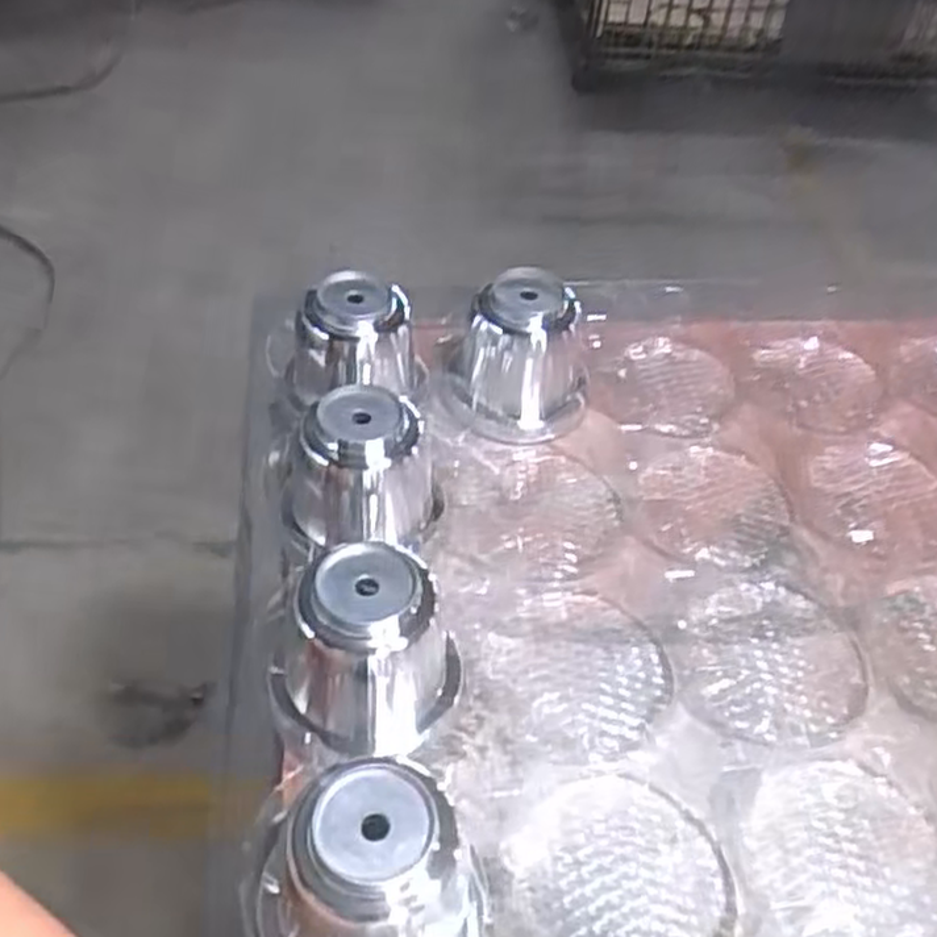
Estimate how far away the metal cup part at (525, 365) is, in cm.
58.9
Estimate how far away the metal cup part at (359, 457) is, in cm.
50.9
